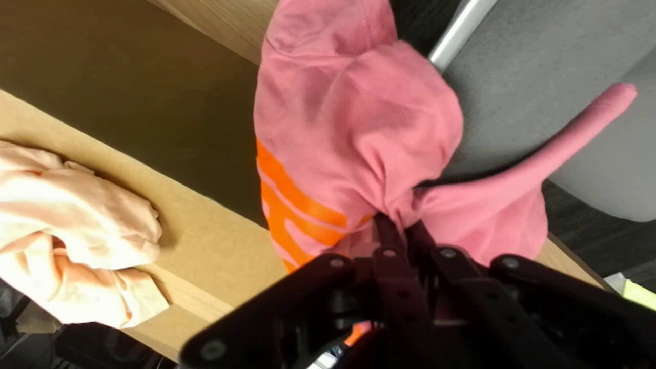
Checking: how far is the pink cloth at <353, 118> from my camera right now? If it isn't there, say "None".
162mm
